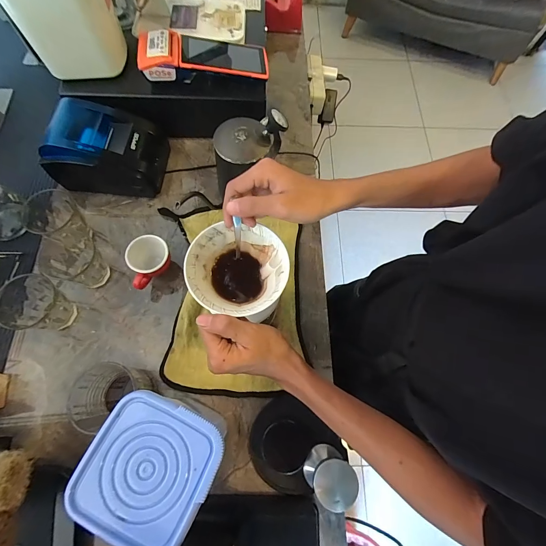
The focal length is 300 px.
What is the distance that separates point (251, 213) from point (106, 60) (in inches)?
16.57

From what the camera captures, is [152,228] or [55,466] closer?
[55,466]

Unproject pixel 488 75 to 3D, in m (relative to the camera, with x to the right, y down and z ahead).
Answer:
(1.489, -1.363, 2.079)

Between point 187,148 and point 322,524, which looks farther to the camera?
point 187,148

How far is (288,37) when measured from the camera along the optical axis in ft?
2.426

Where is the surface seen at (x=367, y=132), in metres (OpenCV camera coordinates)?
(0.589, -0.879, 1.883)

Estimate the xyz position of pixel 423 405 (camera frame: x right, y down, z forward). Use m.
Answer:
(0.154, 0.135, 0.307)

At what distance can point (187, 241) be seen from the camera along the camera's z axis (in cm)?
53.6

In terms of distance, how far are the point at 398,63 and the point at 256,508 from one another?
103.45 inches

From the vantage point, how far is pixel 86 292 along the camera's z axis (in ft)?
1.741

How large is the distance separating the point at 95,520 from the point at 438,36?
108.49 inches

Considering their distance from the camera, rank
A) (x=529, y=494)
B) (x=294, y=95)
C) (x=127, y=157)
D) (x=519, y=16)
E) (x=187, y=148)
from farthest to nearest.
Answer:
(x=519, y=16) > (x=294, y=95) > (x=187, y=148) > (x=127, y=157) > (x=529, y=494)

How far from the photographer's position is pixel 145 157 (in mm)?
537

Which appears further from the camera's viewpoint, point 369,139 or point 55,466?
point 369,139

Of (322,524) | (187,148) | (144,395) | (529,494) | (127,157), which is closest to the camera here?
(529,494)

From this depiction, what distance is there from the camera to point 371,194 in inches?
12.89

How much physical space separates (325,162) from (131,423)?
133.1cm

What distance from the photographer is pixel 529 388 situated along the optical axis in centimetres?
19.6

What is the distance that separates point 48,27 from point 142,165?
0.710ft

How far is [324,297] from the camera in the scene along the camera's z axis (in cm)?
51.7

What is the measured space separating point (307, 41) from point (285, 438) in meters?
2.660

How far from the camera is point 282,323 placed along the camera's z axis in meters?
0.494

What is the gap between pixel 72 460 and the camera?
0.409 meters
